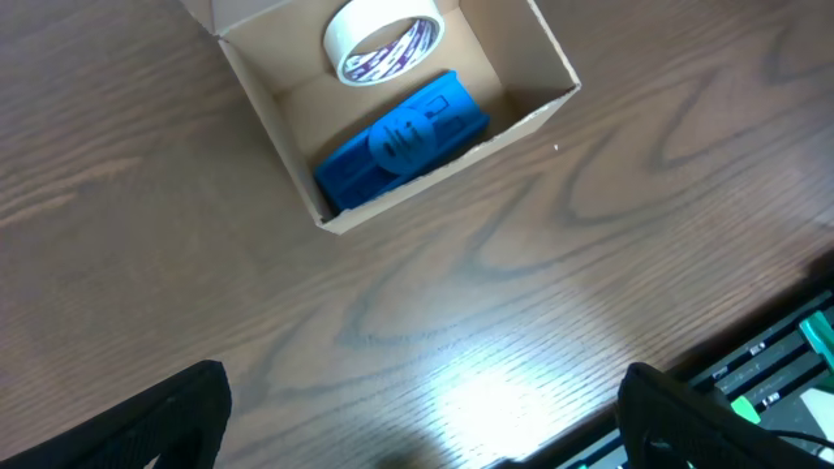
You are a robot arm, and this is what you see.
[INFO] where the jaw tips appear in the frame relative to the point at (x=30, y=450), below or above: Above.
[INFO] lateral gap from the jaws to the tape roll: Left 4 cm.
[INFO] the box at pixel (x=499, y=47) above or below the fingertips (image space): Above.
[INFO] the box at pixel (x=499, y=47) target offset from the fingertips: Right 6 cm; up 6 cm; forward 30 cm.
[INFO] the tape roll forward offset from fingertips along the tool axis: 29 cm.
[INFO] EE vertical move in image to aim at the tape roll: Up.
